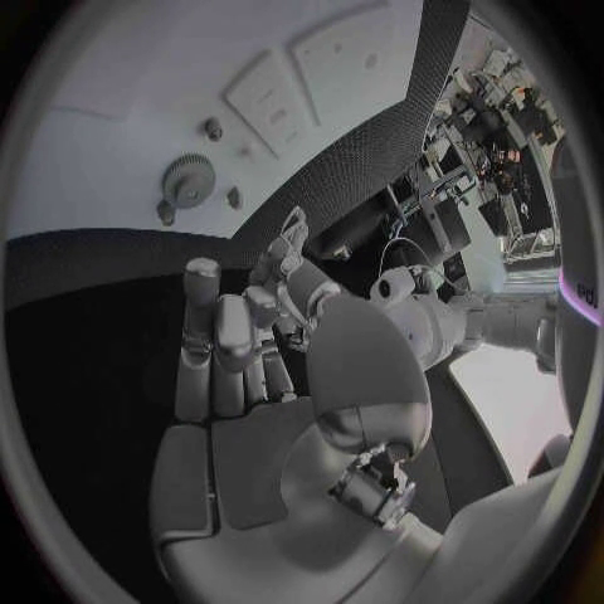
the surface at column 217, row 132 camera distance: 11.2 cm
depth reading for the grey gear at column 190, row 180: 13.8 cm
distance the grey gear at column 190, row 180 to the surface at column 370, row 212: 148.1 cm
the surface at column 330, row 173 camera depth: 31.1 cm
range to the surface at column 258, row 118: 13.0 cm
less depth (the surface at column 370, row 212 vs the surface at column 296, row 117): The surface at column 296, row 117
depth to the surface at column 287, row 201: 33.5 cm
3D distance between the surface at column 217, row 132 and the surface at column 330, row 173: 26.1 cm
